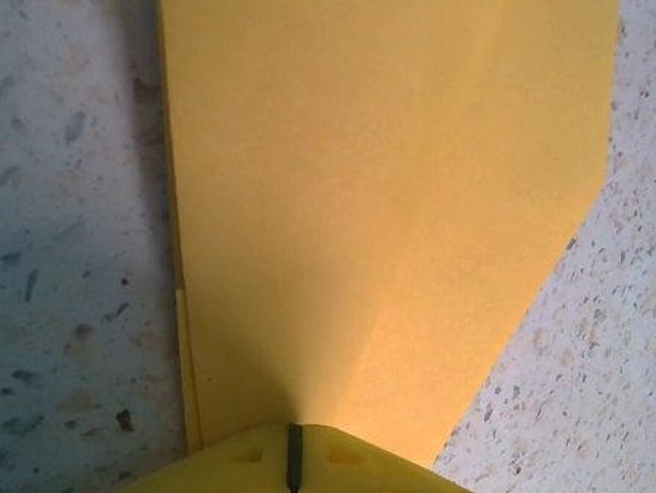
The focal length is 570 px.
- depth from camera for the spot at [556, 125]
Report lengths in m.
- 0.118 meters
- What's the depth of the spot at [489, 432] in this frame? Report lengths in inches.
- 5.3 inches
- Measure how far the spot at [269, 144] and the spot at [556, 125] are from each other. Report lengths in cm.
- 7.0 centimeters
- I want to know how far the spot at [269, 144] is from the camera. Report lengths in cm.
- 7.4 centimeters
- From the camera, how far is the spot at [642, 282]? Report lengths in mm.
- 162 millimeters
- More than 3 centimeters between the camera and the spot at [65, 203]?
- yes
